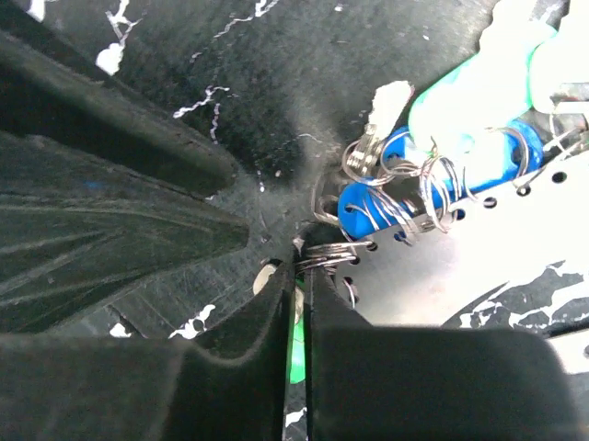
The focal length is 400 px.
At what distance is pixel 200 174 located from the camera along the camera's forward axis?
119mm

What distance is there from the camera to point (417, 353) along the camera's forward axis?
0.032 meters

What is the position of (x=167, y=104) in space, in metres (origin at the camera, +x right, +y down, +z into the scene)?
(-0.047, -0.043, 0.151)

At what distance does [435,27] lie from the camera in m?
0.117

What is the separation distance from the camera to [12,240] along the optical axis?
0.078 metres

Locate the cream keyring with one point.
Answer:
[501, 220]

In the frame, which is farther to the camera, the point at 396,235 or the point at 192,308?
the point at 192,308

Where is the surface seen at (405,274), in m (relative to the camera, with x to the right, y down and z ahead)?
(0.039, 0.019, 0.137)

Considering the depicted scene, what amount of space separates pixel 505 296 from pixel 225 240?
0.102 metres

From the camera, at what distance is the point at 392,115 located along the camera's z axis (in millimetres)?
125

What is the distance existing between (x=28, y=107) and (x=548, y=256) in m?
0.146

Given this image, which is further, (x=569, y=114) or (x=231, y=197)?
(x=231, y=197)

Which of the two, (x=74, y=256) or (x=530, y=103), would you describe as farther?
(x=530, y=103)

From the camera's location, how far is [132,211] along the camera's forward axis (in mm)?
82

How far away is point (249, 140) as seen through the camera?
0.481ft

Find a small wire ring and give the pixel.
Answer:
(330, 253)

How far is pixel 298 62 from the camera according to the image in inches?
5.20

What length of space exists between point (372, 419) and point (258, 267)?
0.137 metres

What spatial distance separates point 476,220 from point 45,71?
0.118 meters
